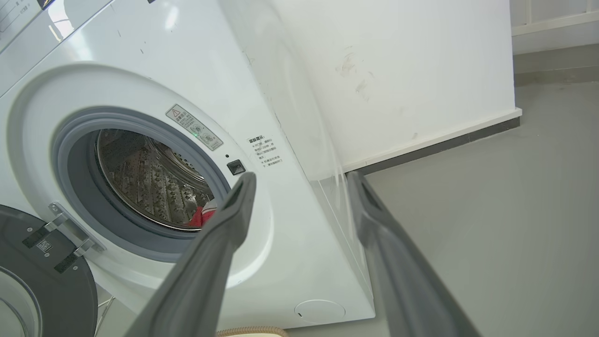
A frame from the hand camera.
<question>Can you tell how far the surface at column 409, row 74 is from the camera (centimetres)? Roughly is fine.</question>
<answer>82</answer>
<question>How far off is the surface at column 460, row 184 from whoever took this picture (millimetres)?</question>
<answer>773</answer>
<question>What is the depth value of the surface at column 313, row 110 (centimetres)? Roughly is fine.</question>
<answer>66</answer>
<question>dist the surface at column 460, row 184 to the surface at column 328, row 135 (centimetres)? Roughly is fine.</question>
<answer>48</answer>
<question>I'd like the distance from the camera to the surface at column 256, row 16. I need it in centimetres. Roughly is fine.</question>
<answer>36</answer>
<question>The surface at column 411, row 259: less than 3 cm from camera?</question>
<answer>no</answer>
